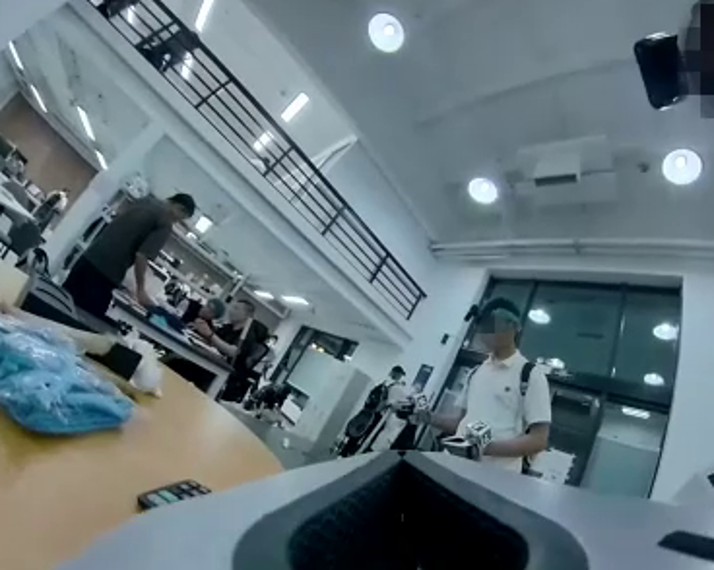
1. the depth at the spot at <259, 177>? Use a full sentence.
The distance from the camera to the spot at <259, 177> comes out to 3.74 m.
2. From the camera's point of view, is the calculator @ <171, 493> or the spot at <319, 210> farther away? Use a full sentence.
As for the spot at <319, 210> and the calculator @ <171, 493>, the farther away is the spot at <319, 210>.
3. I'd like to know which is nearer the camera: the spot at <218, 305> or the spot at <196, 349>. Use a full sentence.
Of the spot at <218, 305> and the spot at <196, 349>, the shallower in depth is the spot at <196, 349>.
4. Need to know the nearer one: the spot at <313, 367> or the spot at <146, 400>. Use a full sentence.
Weighing the spot at <313, 367> against the spot at <146, 400> for camera distance, the nearer is the spot at <146, 400>.
